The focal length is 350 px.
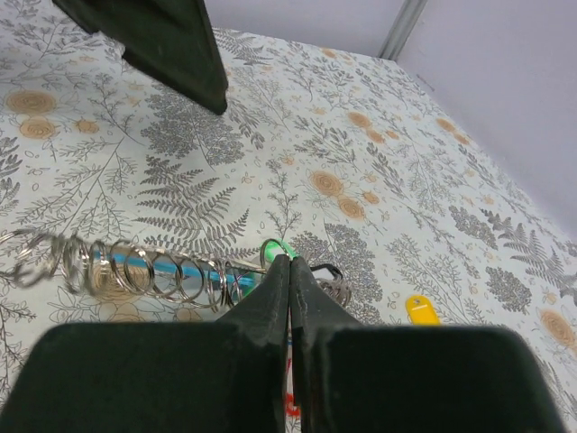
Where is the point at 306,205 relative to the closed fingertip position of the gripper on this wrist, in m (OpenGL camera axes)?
(0.016, 0.034, -0.214)

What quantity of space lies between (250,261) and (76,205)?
0.470 ft

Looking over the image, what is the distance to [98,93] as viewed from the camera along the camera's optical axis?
0.372 metres

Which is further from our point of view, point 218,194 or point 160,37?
point 218,194

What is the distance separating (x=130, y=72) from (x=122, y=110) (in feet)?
0.262

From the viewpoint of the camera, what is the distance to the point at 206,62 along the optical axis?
172 mm

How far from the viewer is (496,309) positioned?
13.92 inches

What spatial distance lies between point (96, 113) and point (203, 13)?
240 mm

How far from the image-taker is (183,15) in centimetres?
16.4

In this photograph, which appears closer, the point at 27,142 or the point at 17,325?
the point at 17,325

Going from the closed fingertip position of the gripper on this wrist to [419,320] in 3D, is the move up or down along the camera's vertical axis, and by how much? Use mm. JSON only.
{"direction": "down", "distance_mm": 68}

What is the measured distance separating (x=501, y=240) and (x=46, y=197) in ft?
1.598

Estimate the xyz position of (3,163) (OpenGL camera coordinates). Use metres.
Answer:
(-0.229, 0.045, -0.277)

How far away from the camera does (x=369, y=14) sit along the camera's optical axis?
2.363 ft

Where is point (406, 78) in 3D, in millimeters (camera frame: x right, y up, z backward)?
(239, 297, -732)

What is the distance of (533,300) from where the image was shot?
1.253 feet

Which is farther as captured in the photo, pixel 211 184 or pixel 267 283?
pixel 211 184

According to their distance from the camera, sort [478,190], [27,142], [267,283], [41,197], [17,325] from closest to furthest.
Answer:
[267,283] → [17,325] → [41,197] → [27,142] → [478,190]

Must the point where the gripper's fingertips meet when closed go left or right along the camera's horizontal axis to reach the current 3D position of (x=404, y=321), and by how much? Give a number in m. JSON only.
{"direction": "right", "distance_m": 0.098}

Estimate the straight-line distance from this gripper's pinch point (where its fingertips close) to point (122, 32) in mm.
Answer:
130

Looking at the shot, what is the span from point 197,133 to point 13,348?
255 mm

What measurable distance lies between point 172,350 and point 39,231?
276 mm

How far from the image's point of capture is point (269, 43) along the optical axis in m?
0.610

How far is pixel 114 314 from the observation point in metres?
0.230

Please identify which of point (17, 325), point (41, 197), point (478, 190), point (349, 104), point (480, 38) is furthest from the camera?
point (480, 38)

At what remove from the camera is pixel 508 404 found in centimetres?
3.0

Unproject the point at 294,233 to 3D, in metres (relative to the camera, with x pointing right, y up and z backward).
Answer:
(0.002, -0.012, -0.332)
